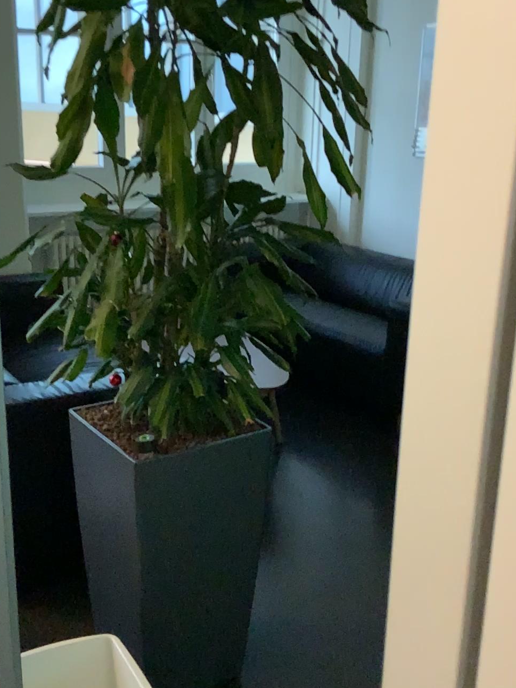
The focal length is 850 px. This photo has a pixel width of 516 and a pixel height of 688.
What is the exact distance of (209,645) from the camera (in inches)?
88.9

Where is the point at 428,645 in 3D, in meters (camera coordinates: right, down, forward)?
(0.08, 0.14, 0.41)

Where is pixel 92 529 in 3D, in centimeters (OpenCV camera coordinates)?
(-44, 49, 225)

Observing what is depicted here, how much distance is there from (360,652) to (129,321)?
3.83 ft

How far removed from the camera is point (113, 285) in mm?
1965

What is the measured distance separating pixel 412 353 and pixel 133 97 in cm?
145

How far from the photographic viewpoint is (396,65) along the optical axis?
4.98 m

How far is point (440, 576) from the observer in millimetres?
395

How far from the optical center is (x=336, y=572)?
2.81 m

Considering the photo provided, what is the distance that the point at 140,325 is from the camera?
205cm

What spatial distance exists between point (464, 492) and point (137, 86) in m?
1.49

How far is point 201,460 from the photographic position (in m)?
2.03

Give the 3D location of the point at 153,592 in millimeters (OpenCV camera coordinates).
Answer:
(-259, 613, 2087)

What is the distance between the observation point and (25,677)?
2.06 metres

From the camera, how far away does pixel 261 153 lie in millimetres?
1846

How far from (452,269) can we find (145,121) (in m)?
1.45
